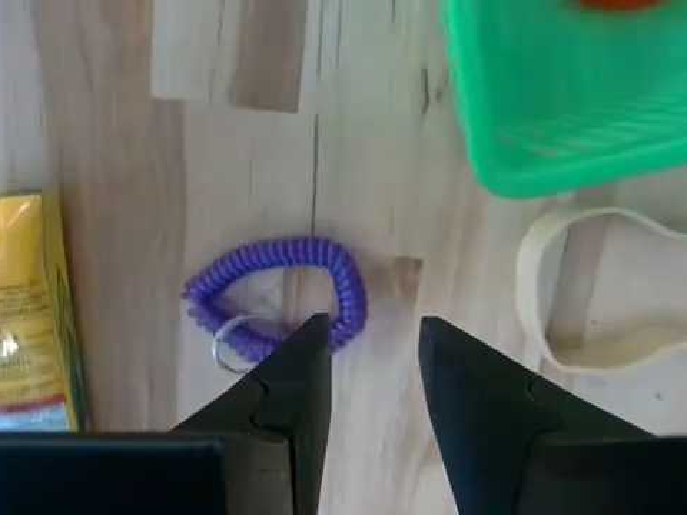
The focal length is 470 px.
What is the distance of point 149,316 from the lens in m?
0.149

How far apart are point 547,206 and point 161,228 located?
120mm

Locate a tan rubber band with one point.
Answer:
[614,286]

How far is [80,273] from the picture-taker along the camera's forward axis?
14.6 cm

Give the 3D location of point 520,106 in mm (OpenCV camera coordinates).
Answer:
(51, -44, 135)

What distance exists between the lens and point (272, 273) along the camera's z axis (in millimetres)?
147

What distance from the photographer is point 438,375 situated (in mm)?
91

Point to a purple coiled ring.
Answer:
[278, 283]

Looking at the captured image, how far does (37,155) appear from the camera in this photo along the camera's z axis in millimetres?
138

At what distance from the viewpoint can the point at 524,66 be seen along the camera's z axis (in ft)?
0.440

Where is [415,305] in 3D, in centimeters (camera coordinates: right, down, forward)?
(2.3, 1.5, 15.0)

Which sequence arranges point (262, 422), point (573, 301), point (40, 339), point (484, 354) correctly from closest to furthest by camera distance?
point (262, 422) → point (484, 354) → point (40, 339) → point (573, 301)

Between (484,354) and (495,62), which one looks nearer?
(484,354)

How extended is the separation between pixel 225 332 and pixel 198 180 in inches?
1.90

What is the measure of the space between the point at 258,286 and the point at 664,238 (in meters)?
0.129

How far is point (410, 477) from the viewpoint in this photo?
0.163 metres

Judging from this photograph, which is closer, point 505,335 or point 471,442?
point 471,442

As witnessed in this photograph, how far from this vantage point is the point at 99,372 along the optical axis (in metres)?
0.153

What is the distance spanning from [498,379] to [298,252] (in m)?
0.081
